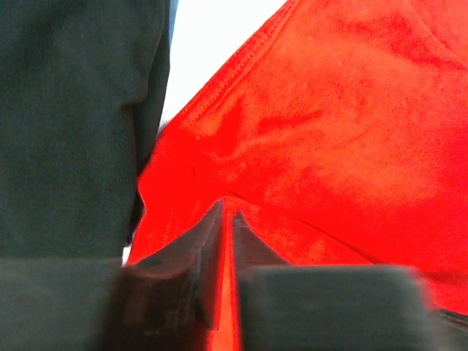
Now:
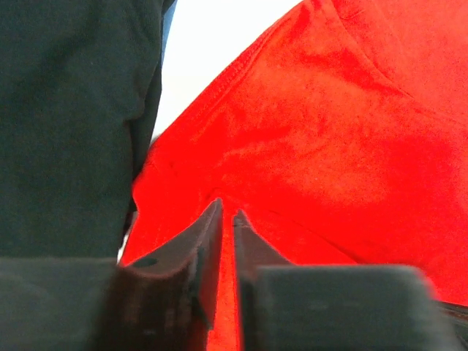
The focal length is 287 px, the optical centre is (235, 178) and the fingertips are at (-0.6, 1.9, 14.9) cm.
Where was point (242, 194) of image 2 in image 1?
[262, 191]
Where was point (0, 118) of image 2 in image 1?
out of view
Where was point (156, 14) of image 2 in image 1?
out of view
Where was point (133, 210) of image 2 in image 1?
[140, 207]
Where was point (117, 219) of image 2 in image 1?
[120, 217]
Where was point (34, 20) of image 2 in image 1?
out of view
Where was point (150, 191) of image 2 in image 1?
[157, 186]
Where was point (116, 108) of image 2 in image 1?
[113, 90]
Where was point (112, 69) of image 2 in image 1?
[107, 42]
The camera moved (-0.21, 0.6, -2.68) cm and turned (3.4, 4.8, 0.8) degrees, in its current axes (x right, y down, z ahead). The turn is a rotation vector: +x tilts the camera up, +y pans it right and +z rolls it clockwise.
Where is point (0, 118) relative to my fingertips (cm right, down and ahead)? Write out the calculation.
In image 1: out of view, so can't triangulate
Depth by eye ≈ 14.1 cm
Right of the camera ≈ -11.7 cm
Down from the camera ≈ -3.0 cm
Offset = (right, down, depth) - fingertips = (-11.7, -3.0, 14.1) - (-0.6, 1.9, 14.9) = (-11.1, -4.9, -0.8) cm
Between the fingers? no
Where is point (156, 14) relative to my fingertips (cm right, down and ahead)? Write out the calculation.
In image 1: out of view, so can't triangulate
Depth by eye ≈ 14.3 cm
Right of the camera = (x - centre x) × depth / focal length = (156 - 235) × 14.3 / 287 = -3.9 cm
Down from the camera = (y - centre y) × depth / focal length = (14 - 178) × 14.3 / 287 = -8.2 cm
Offset = (right, down, depth) - fingertips = (-3.9, -8.2, 14.3) - (-0.6, 1.9, 14.9) = (-3.3, -10.1, -0.6) cm
Between the fingers? no
